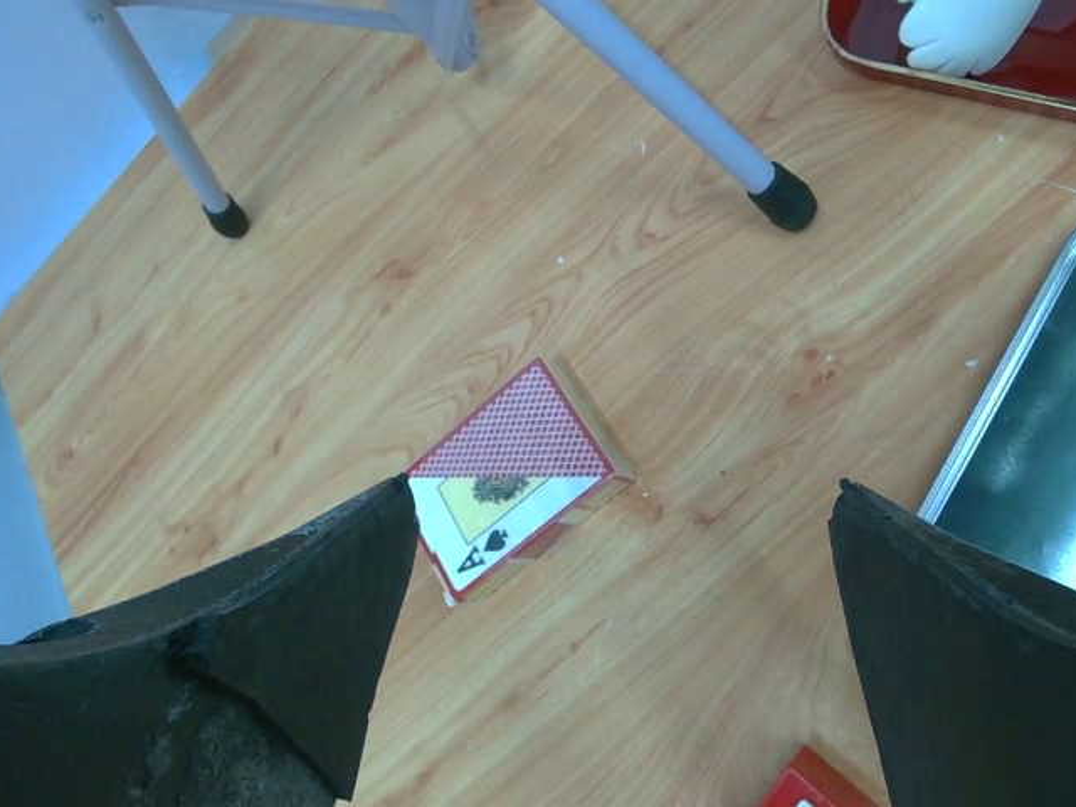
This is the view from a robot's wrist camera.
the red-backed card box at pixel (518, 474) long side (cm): 9
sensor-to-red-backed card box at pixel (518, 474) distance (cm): 30
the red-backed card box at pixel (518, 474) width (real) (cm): 7
